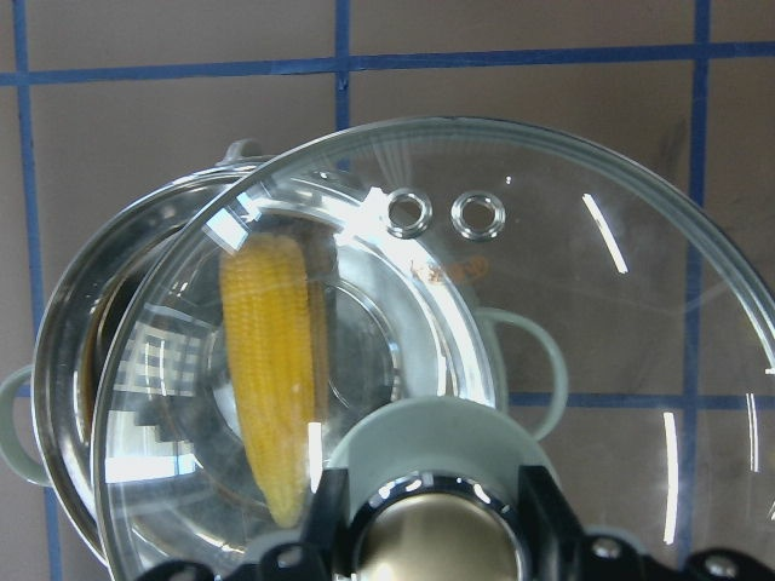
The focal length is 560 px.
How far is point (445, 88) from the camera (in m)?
0.387
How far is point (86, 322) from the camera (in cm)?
29.0
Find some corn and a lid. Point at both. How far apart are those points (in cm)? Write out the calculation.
Corn: pixel (264, 289), depth: about 24.1 cm
Lid: pixel (426, 297), depth: about 26.3 cm
Offset across the image: about 7.1 cm
Depth offset = 26.3 - 24.1 = 2.2 cm
Straight-line distance = sqrt(offset across the image^2 + depth offset^2) = sqrt(7.1^2 + 2.2^2) = 7.4 cm
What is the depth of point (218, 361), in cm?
24.1
